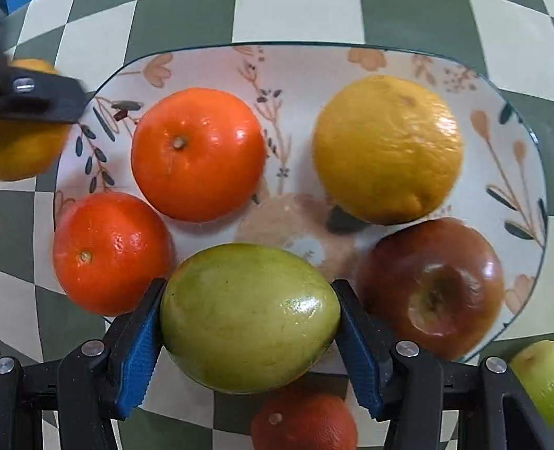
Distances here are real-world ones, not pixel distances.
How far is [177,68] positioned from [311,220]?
0.107 metres

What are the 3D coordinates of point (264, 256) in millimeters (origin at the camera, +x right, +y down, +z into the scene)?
(-4, 10, 101)

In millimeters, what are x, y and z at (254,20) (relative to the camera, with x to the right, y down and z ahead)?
(-11, -124, 166)

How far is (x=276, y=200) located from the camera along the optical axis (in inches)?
6.29

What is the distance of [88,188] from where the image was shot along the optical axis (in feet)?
0.550

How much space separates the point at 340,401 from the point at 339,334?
2.62 inches

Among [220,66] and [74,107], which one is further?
[220,66]

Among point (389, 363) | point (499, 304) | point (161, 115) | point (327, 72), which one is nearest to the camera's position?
point (389, 363)

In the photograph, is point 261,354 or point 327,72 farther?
point 327,72

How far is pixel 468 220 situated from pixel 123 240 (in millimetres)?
165

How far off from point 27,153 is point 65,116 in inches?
1.01

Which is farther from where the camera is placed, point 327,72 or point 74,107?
point 327,72

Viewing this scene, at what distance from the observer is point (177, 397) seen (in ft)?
0.590

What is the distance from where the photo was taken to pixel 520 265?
126mm

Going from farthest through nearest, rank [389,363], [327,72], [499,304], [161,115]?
[327,72] → [161,115] → [499,304] → [389,363]

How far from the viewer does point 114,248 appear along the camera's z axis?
12.4 cm

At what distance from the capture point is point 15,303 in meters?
0.203

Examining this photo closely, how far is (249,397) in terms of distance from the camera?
0.173m

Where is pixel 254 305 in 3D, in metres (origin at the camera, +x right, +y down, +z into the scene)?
(-0.006, 0.023, 0.090)

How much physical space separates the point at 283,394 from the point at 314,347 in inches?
2.91

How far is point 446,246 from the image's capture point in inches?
4.01

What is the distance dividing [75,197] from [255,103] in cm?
11.8

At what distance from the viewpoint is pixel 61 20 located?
7.46 inches
